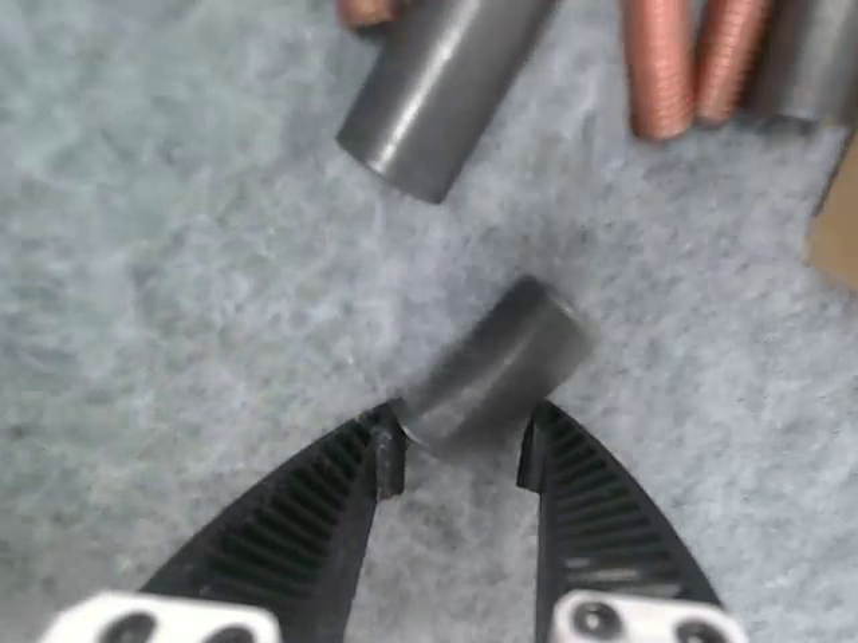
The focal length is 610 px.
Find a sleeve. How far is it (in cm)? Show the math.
Pixel: (504, 355)
Edges: (423, 447), (570, 306)
Apparent size = sqrt((570 - 423)**2 + (447 - 306)**2) = 204 px
True size ~ 3.5 cm
Distance = focal length * true size / apparent size = 610 * 3.5 / 204 = 10.5 cm
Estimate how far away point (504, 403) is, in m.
0.107
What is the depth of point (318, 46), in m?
0.089
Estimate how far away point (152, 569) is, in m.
0.121
